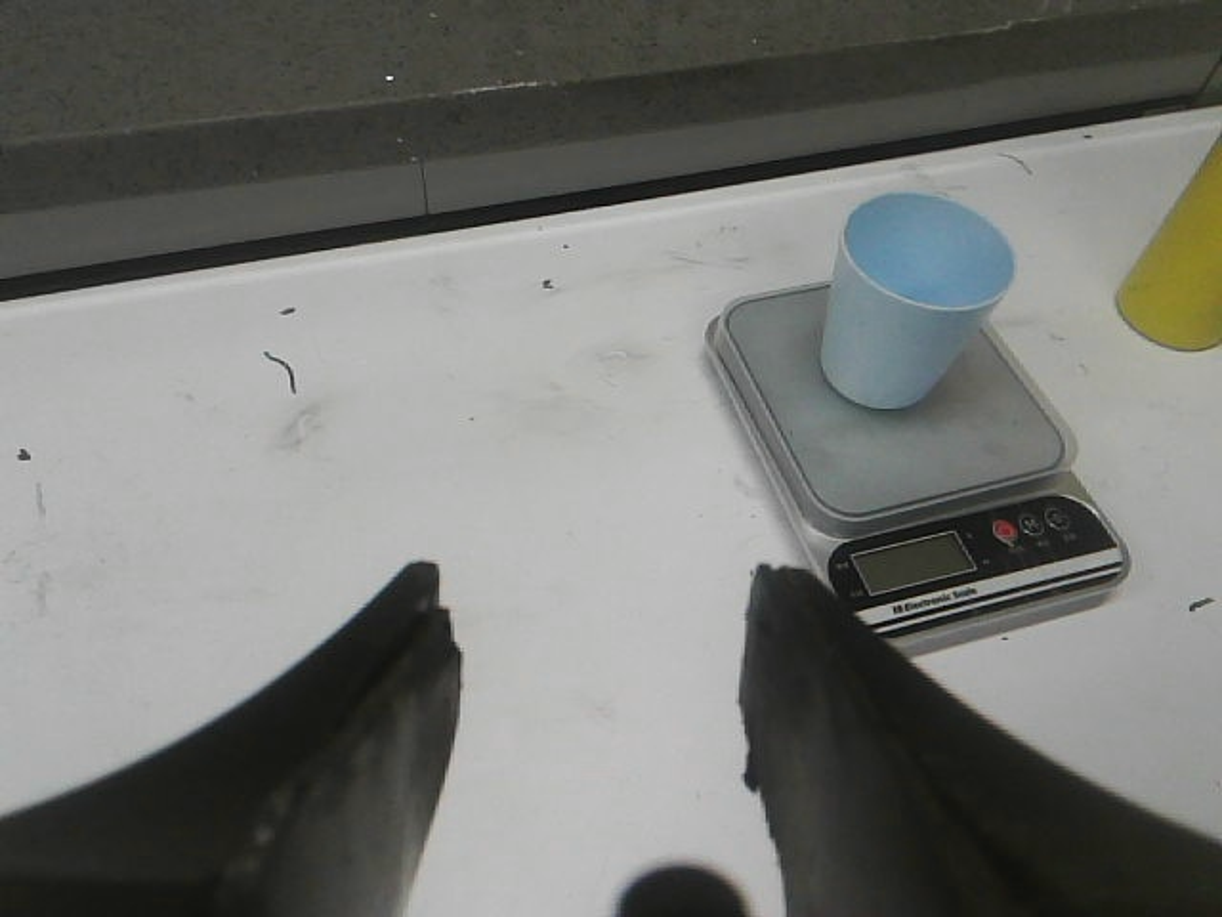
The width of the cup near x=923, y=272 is 70 millimetres.
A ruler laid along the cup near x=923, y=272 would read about 98 millimetres.
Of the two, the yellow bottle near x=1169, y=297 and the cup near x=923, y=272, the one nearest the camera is the cup.
